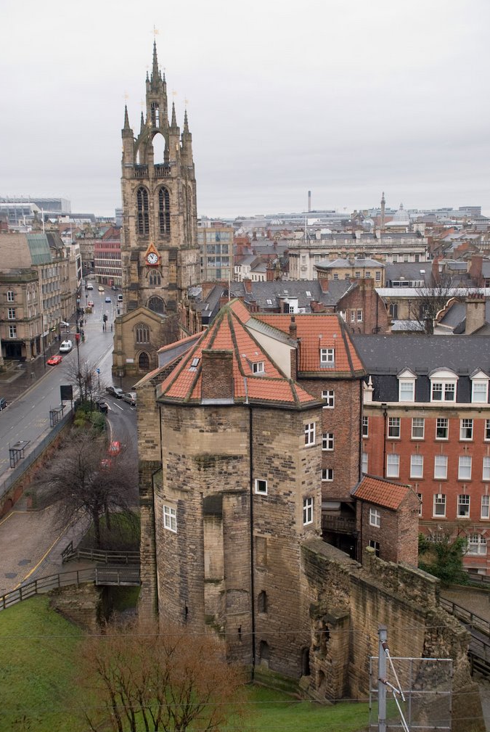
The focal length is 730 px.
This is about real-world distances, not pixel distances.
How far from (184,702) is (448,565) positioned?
21.1 meters

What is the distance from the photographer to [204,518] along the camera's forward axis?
1363 inches

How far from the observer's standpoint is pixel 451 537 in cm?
4874

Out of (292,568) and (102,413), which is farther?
(102,413)

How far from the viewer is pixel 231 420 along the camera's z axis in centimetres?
3484

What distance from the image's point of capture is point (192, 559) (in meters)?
35.5

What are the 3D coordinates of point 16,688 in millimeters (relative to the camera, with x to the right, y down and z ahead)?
(-10415, 14715, 33377)

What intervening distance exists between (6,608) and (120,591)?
715 cm

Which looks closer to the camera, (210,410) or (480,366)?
(210,410)

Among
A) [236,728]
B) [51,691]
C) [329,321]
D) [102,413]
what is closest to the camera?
[236,728]

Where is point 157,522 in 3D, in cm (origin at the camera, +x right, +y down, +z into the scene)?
(-445, 801, 3746)

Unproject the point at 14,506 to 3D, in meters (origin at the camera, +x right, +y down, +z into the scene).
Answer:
(-16.91, 10.26, 53.68)

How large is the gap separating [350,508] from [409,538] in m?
4.37

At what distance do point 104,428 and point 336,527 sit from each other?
118ft

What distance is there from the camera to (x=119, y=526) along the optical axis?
160 ft

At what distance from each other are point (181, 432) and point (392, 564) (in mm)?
11364

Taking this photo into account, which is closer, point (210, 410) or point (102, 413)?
point (210, 410)

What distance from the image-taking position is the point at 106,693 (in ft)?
96.9

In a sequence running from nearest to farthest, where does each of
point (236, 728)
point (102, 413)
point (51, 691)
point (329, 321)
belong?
point (236, 728)
point (51, 691)
point (329, 321)
point (102, 413)

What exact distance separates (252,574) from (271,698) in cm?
571

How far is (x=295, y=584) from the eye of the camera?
3500 centimetres

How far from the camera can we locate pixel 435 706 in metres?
26.9

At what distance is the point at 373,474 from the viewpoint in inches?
1959
